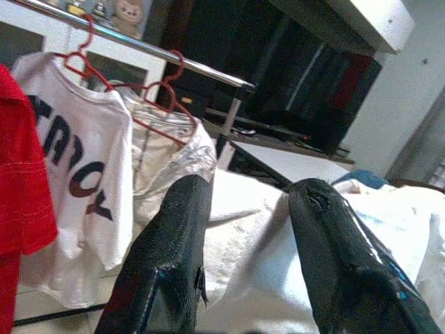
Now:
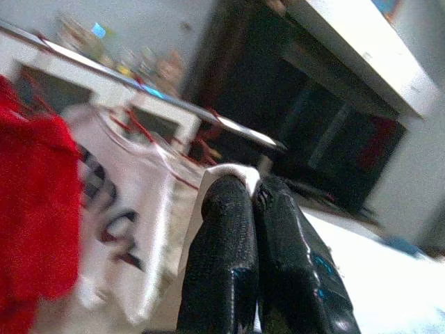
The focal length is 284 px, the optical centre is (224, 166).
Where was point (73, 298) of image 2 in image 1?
[56, 250]
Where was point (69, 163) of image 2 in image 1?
[22, 116]
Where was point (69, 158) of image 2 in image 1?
[22, 111]
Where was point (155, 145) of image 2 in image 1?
[113, 92]
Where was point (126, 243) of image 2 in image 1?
[96, 196]
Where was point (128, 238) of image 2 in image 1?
[97, 190]
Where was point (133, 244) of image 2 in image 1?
[103, 196]
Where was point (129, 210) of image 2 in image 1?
[94, 161]
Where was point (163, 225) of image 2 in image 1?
[132, 173]
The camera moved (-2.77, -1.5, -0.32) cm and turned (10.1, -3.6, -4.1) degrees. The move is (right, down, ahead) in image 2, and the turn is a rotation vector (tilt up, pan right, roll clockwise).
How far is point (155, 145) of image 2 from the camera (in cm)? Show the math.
Same point in image 1: (113, 92)
Lens distortion: small
Corrected for the turn = (113, 92) rotated by (-10.1, 3.6, 4.1) degrees = (140, 138)
Disparity in x = 140 − 155 = -15 px
Pixels from centre = 140 − 224 = -84 px
Depth = (focal length × move right − pixels from centre × move ahead) ÷ disparity = (284 × (-2.77) − (-84) × (-0.32)) ÷ (-15) = (-786.68 − 26.88) ÷ (-15) = -813.56 ÷ (-15) = 54.2 cm
